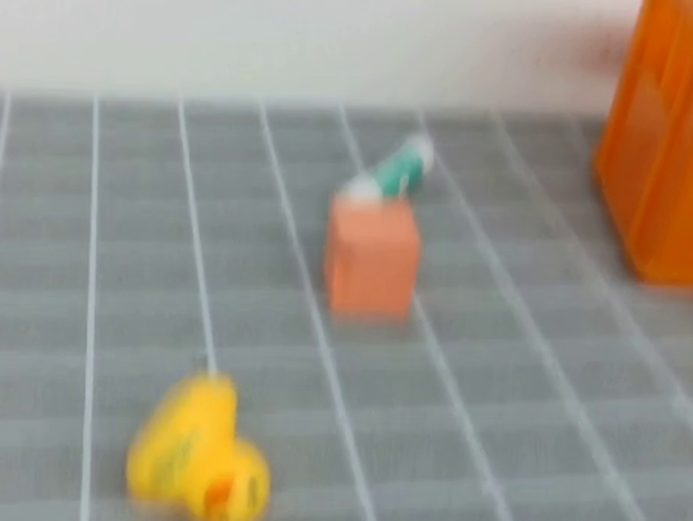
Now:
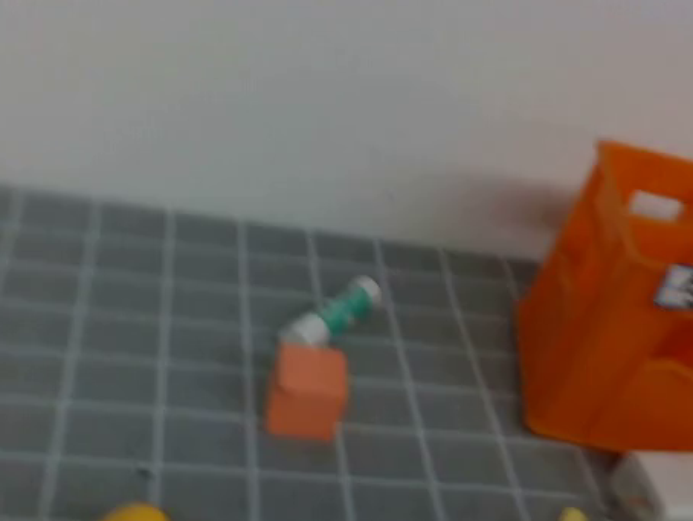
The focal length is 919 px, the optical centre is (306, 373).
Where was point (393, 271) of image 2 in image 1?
[441, 141]
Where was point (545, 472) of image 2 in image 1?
[667, 320]
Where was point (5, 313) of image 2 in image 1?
[10, 213]
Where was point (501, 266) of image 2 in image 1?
[562, 122]
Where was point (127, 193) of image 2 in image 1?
[130, 85]
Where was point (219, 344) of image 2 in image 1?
[261, 224]
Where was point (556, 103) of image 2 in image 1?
out of view
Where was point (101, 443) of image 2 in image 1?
[144, 335]
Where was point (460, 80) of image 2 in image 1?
out of view
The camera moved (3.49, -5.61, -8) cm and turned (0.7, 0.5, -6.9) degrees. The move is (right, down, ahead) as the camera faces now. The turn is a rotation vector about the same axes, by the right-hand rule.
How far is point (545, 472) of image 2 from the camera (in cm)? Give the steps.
In image 1: (667, 320)
Lens distortion: small
Corrected for the turn = (667, 320) rotated by (-0.7, -0.5, 6.9) degrees = (661, 374)
Parallax in x = 661 - 545 = 116 px
Pixels from centre = 661 - 306 = 355 px
Depth = (focal length * move right - pixels from centre * move ahead) / parallax = (919 * 3.49 - 355 * (-8)) / 116 = (3207.31 - (-2840)) / 116 = 6047.31 / 116 = 52.1 cm
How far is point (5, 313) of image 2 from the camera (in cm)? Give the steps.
In image 1: (10, 213)
Lens distortion: small
Corrected for the turn = (10, 213) rotated by (-0.7, -0.5, 6.9) degrees = (23, 189)
Parallax in y = 189 - 313 = -124 px
Pixels from centre = 189 - 373 = -184 px
Depth = (focal length * move down - pixels from centre * move ahead) / parallax = (919 * (-5.61) - (-184) * (-8)) / (-124) = (-5155.59 - 1472) / (-124) = -6627.59 / (-124) = 53.4 cm
